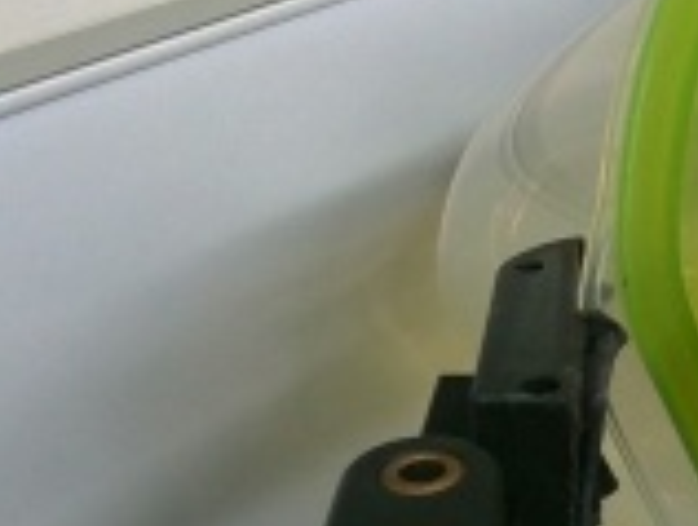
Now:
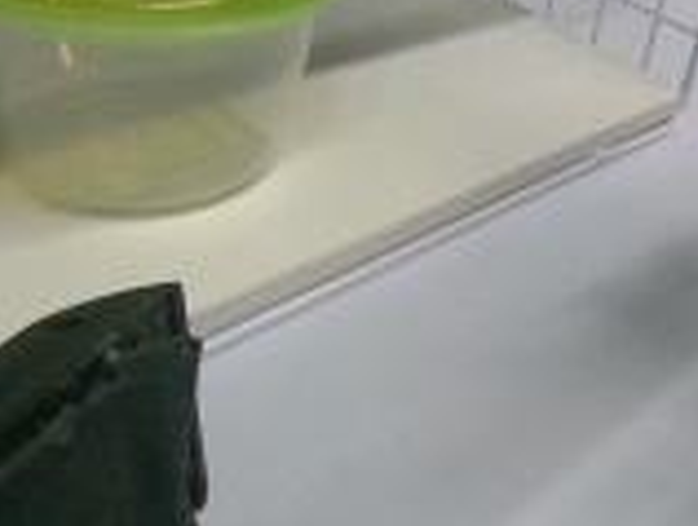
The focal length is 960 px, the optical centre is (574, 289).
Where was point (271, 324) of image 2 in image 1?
out of view
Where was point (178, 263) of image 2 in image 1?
out of view
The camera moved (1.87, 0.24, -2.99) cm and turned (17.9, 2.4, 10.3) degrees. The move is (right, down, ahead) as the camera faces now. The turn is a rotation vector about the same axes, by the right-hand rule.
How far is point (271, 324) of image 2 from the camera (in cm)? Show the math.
In image 1: out of view, so can't triangulate
Depth ≈ 24.5 cm
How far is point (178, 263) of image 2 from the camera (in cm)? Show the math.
In image 1: out of view, so can't triangulate
Depth ≈ 23.4 cm
